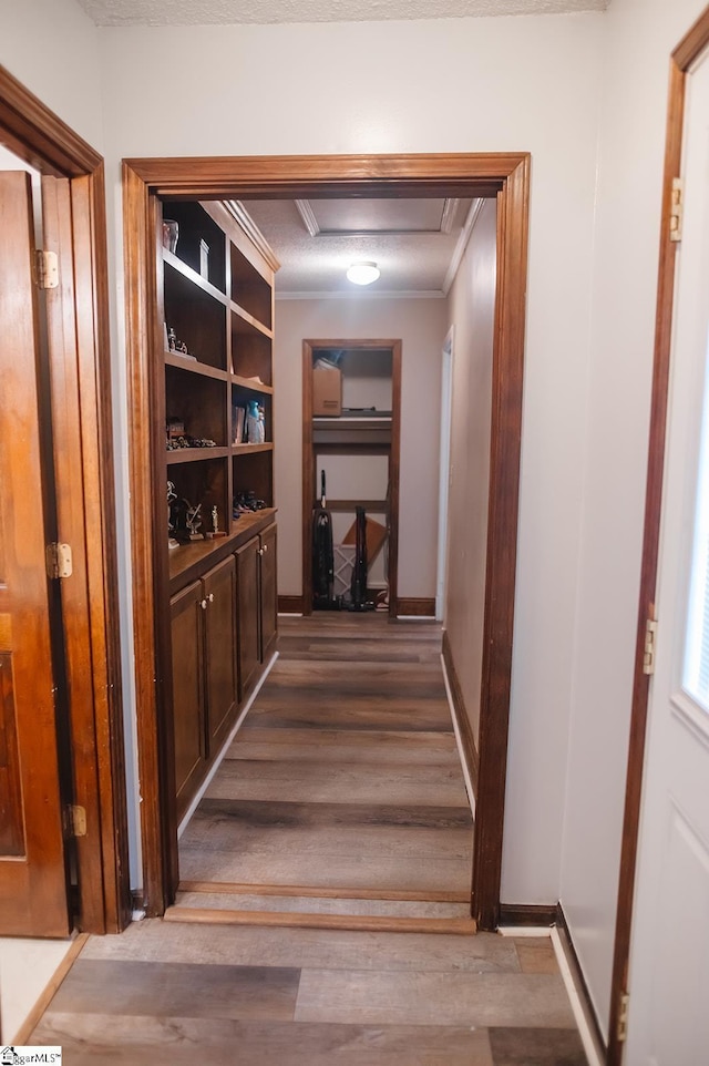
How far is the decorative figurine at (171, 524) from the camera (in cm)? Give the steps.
Edges: (171, 481), (173, 549)
Real span ~ 30.6 cm
Apparent span = sqrt((173 - 171)**2 + (549 - 481)**2) = 68 px
Focal length ~ 650 px
Distance = focal length * real span / apparent span = 650 * 30.6 / 68 = 292.5 cm
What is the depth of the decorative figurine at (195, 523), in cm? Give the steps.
Edges: (194, 505), (195, 537)
Real span ~ 14.6 cm
Apparent span = sqrt((195 - 194)**2 + (537 - 505)**2) = 32 px
Distance = focal length * real span / apparent span = 650 * 14.6 / 32 = 296.6 cm
